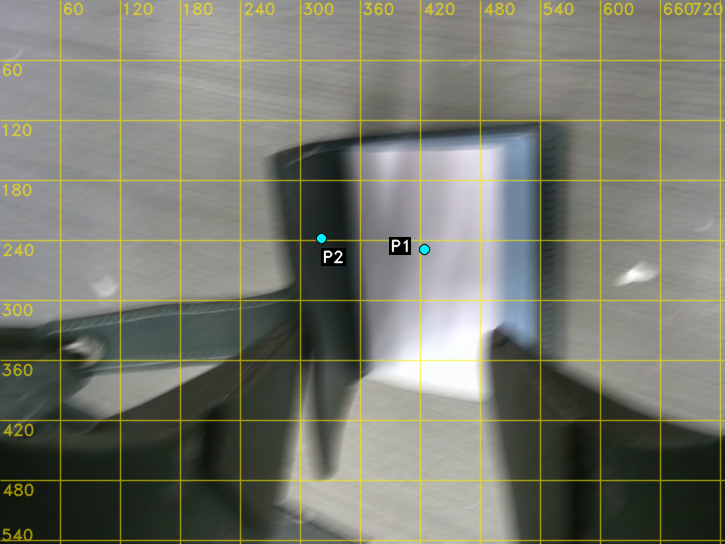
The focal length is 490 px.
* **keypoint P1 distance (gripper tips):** 51 millimeters
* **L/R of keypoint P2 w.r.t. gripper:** Left
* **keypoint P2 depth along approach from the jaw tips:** 30 millimeters
